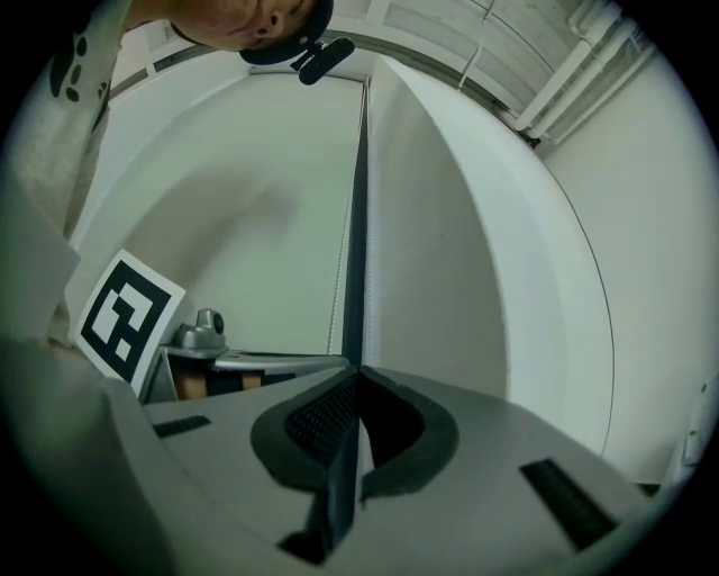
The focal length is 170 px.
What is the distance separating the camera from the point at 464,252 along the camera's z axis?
0.099 metres

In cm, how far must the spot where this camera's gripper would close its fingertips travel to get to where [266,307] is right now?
15.0

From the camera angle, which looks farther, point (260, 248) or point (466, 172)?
point (260, 248)

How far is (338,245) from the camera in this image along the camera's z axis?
25.8cm

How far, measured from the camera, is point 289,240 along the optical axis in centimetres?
23.9

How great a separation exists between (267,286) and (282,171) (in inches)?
9.17

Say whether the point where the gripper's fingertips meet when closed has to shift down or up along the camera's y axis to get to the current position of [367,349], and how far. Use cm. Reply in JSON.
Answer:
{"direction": "down", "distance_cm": 3.8}

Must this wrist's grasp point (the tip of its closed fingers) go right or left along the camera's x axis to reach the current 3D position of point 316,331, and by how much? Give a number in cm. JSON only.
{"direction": "left", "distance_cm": 4.9}

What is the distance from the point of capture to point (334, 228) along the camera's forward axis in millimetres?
266

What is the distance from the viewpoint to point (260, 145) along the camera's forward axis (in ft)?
0.941

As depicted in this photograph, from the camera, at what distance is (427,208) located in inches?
4.82

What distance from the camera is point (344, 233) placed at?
26.8 centimetres

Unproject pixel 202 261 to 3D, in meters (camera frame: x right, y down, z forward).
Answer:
(-0.225, -0.035, 0.191)

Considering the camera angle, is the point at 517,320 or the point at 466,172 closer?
the point at 517,320

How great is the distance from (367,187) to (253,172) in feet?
0.781

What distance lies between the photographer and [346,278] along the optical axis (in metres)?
0.247

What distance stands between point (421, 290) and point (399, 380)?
7.6 cm

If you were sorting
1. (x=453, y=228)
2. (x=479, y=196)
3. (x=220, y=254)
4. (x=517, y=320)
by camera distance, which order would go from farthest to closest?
(x=220, y=254) → (x=453, y=228) → (x=479, y=196) → (x=517, y=320)

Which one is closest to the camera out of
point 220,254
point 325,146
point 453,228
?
point 453,228

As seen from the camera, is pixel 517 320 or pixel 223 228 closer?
pixel 517 320

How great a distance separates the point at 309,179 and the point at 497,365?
1.206 ft

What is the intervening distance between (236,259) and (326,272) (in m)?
0.131

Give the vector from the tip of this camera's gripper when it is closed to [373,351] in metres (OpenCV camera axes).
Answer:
(0.025, 0.033, 0.109)

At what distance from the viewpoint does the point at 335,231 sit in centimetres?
26.5

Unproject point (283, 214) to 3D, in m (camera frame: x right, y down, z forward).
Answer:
(-0.123, -0.116, 0.249)

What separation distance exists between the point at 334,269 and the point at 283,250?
0.079 m

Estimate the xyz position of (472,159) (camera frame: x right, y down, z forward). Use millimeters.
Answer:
(75, -85, 86)
